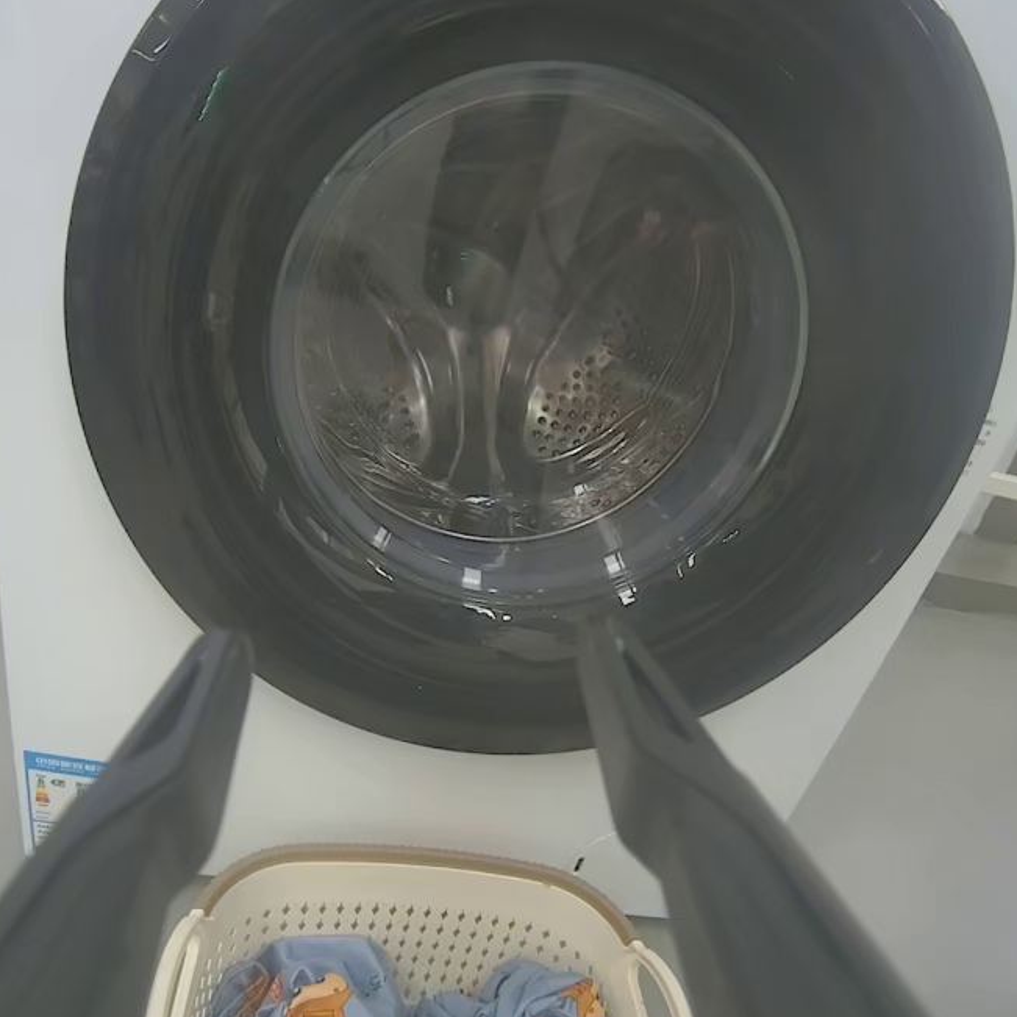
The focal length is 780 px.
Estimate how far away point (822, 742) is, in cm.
55.6
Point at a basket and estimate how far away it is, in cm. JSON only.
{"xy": [406, 864], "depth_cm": 52.7}
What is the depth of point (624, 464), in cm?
49.2
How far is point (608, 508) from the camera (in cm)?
50.2
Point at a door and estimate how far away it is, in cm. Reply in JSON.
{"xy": [906, 350], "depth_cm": 39.1}
